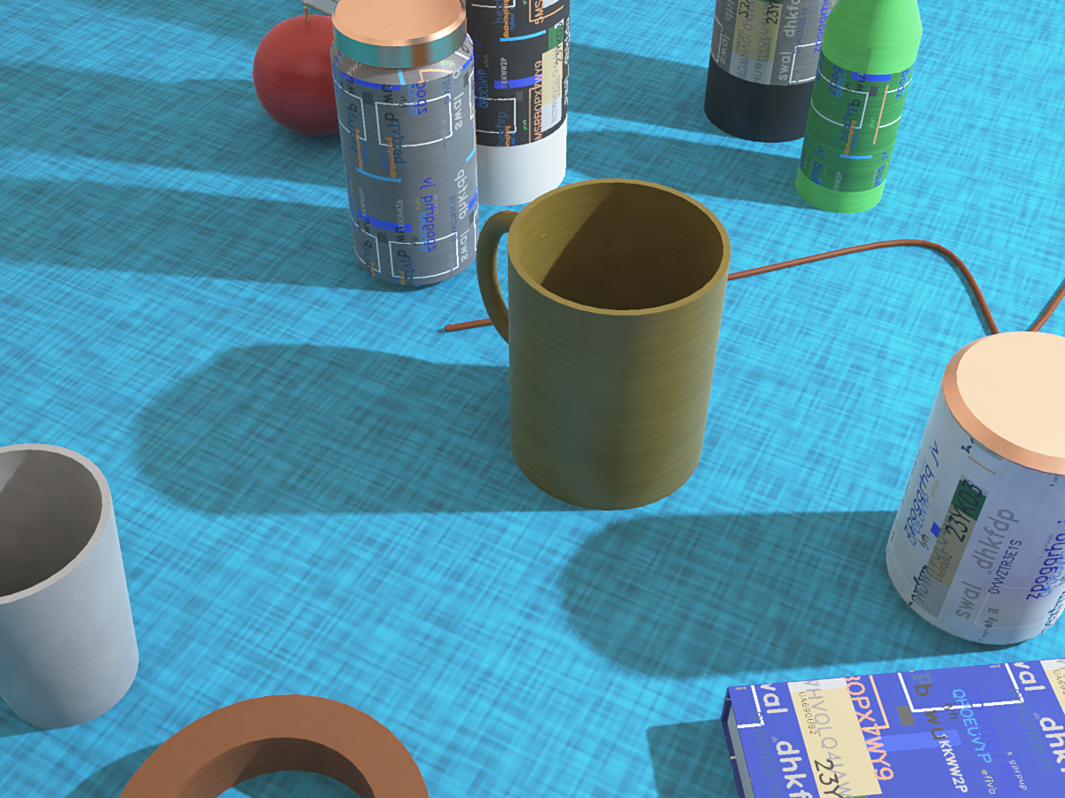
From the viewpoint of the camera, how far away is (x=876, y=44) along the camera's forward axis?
62.9cm

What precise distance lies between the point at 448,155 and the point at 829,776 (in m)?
0.338

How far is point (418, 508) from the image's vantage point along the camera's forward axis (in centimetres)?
54.5

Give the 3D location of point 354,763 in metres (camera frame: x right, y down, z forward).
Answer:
(-0.063, 0.129, 0.430)

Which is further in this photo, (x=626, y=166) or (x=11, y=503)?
(x=626, y=166)

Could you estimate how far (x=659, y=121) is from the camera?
772mm

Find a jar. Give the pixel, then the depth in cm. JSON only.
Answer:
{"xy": [407, 136], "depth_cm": 58.2}

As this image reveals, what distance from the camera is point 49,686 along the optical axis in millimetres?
440

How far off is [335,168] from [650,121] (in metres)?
0.201

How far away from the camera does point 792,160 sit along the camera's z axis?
741 mm

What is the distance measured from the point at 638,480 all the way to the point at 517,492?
5.7 centimetres

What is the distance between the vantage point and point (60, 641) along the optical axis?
423 mm

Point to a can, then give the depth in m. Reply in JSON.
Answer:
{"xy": [989, 495], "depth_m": 0.438}

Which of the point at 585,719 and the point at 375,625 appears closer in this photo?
the point at 585,719

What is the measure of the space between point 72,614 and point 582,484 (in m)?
0.217

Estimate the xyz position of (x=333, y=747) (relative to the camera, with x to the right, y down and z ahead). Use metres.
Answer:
(-0.071, 0.124, 0.434)

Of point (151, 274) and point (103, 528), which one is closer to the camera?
point (103, 528)

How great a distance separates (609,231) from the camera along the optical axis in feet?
1.785

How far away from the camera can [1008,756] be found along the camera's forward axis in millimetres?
433
